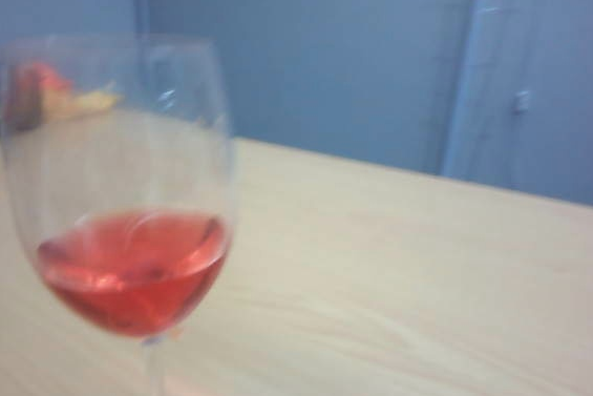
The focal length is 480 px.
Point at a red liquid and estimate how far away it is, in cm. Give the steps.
Location: (133, 270)
Edges: (41, 273), (217, 273)
Size in pixels = 217 − 41 = 176 px
True size ≈ 6.0 cm
Depth = focal length × true size ÷ size in pixels = 480 × 6.0 ÷ 176 = 16.4 cm
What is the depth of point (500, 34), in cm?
165.1
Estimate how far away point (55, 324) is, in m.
0.360
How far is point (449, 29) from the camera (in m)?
1.737
